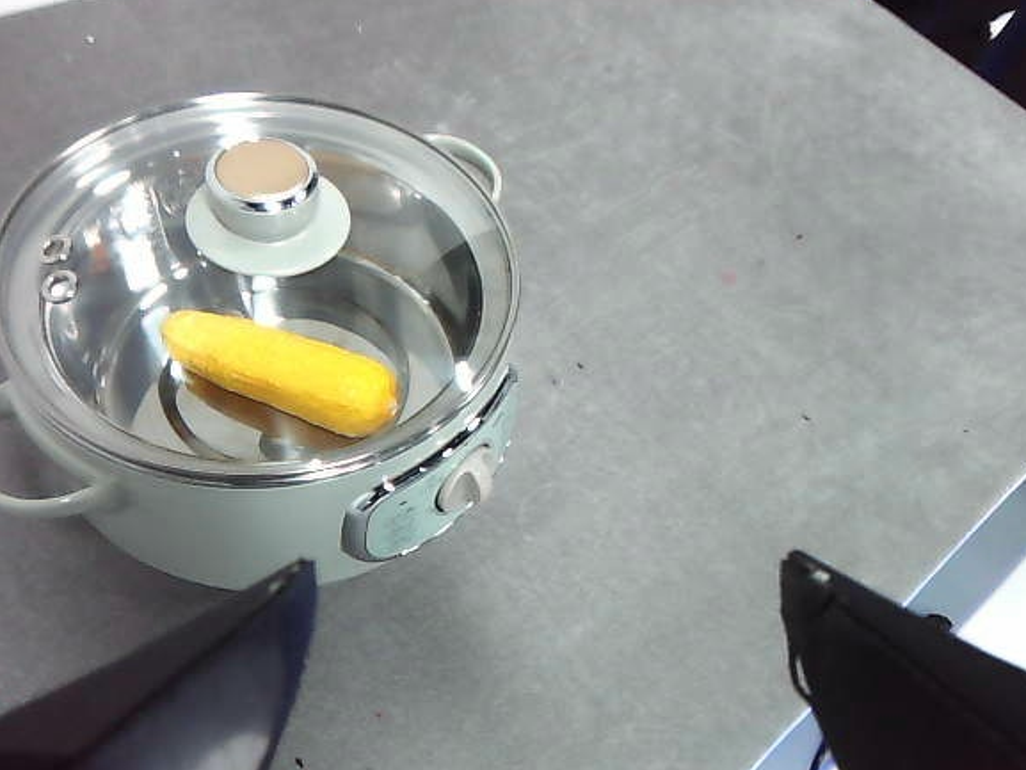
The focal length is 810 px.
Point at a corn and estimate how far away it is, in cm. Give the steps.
Pixel: (283, 372)
Edge pixels: (162, 325), (397, 411)
Apparent size = √((397 − 162)² + (411 − 325)²) = 250 px
Real size ≈ 13.2 cm
Distance from the camera = focal length × real size / apparent size = 810 × 13.2 / 250 = 42.8 cm
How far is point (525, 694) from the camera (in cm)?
44.1
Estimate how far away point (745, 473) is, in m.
0.543
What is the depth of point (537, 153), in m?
0.677
